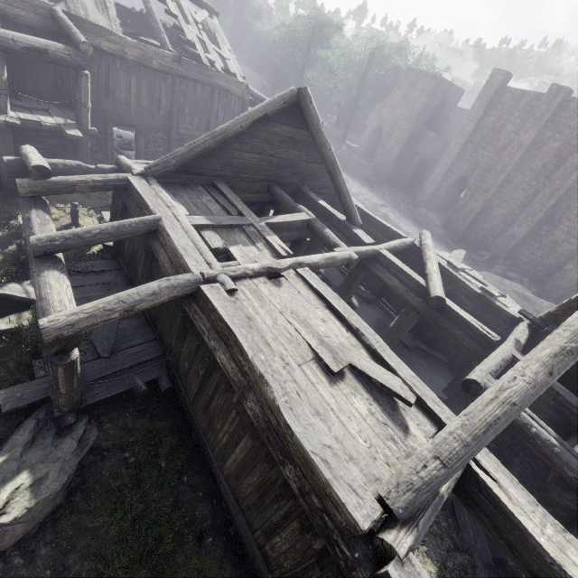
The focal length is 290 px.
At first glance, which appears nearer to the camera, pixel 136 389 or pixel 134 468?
pixel 134 468

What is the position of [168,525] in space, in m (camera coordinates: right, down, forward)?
(-2.24, 4.39, 5.38)

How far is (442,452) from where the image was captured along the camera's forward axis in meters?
3.71

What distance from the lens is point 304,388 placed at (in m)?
4.60

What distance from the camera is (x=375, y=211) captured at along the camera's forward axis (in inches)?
1169

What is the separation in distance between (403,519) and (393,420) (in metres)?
1.45

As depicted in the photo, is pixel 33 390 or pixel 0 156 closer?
pixel 33 390

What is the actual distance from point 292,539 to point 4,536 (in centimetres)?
430

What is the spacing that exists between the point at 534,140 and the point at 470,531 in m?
28.3

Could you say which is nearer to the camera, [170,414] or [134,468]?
[134,468]

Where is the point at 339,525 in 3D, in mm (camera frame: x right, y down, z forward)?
(618, 2911, 3562)

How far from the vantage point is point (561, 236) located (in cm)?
2291

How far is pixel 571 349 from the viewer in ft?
13.5

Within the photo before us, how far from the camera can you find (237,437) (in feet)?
17.1

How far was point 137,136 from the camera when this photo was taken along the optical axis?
1450 cm

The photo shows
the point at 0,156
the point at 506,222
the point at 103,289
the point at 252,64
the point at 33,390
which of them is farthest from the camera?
the point at 252,64

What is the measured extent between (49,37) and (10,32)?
255 cm

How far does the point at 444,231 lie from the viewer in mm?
28203

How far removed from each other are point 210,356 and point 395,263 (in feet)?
21.7

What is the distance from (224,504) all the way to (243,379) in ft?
10.0

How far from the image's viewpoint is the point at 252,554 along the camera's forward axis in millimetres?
5152

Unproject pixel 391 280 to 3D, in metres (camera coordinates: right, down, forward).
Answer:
(3.37, -0.28, 9.51)

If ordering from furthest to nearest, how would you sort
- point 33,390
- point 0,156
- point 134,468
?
point 0,156 → point 33,390 → point 134,468
